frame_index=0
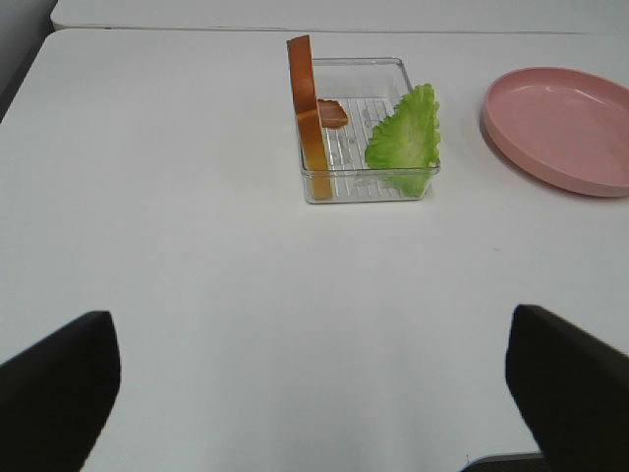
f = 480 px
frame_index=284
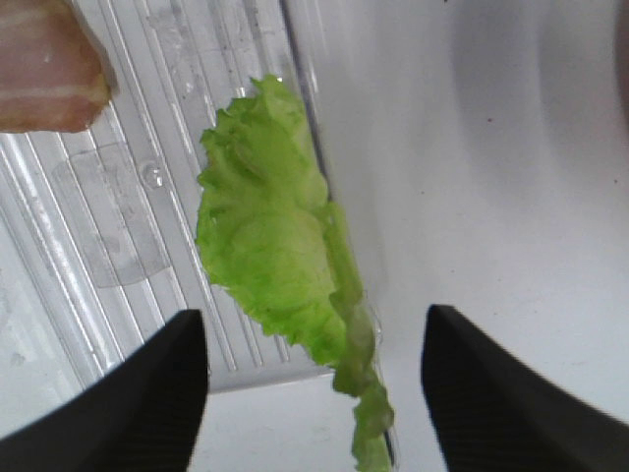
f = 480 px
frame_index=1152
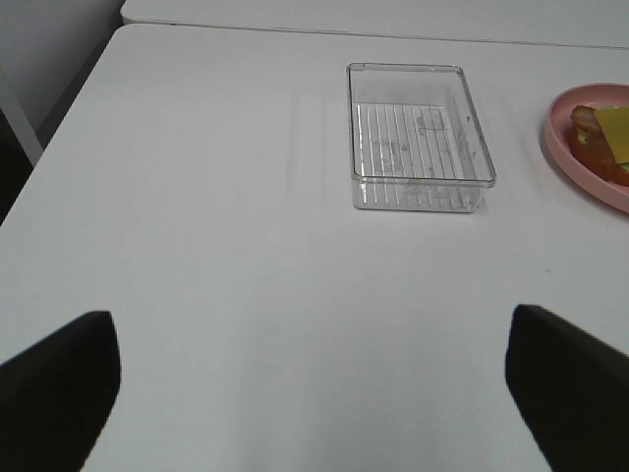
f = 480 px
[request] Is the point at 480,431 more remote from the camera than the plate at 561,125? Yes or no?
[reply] no
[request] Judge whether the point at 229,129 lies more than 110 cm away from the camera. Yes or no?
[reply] no
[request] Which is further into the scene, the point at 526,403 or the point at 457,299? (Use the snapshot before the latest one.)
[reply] point at 457,299
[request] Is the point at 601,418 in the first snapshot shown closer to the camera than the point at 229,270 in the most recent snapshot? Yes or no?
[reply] yes
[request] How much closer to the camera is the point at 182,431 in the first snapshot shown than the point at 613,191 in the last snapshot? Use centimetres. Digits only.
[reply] 13.8
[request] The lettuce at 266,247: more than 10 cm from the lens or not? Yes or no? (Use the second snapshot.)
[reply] yes
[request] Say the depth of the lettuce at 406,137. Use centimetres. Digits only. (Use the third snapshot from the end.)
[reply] 50.9
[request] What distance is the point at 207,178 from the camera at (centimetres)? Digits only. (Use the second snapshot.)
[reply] 16.6
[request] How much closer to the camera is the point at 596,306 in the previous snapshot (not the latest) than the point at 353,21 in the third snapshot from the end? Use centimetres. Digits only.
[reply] 54.2
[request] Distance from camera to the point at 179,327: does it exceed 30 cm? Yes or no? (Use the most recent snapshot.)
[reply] yes
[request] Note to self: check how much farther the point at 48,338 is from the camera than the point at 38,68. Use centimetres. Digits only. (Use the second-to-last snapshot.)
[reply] 4.5
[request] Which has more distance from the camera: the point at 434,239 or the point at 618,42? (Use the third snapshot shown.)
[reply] point at 618,42
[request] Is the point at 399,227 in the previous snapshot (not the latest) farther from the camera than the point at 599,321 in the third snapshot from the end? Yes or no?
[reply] no
